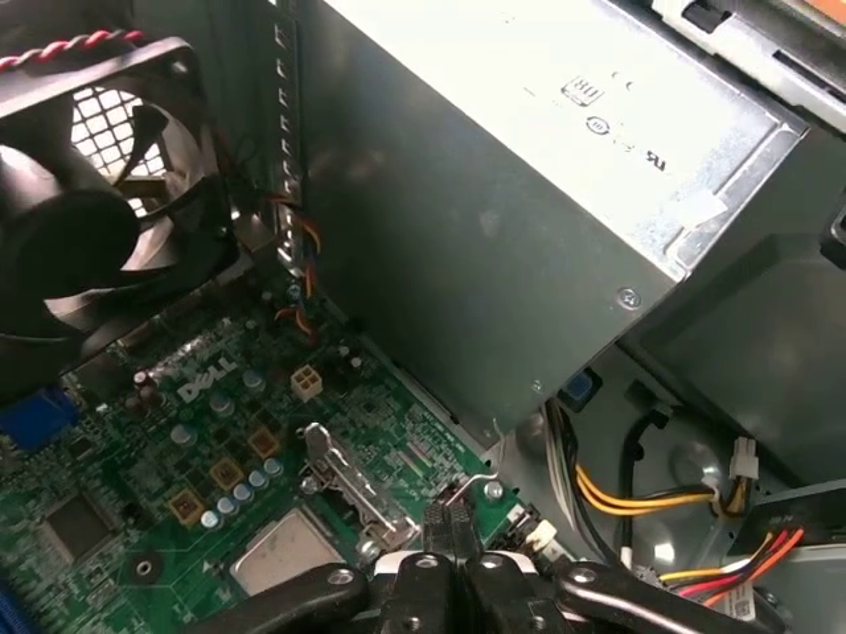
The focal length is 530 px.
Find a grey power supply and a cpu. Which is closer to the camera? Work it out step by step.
Grey power supply: at (529, 198), depth ≈ 13.1 cm
Cpu: at (284, 547), depth ≈ 19.8 cm
Comparison: 13.1 < 19.8
Closer: grey power supply
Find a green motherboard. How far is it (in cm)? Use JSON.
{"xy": [173, 437], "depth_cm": 21.0}
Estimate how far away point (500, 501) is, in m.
0.226
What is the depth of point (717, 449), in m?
0.265
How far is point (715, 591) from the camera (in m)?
0.185
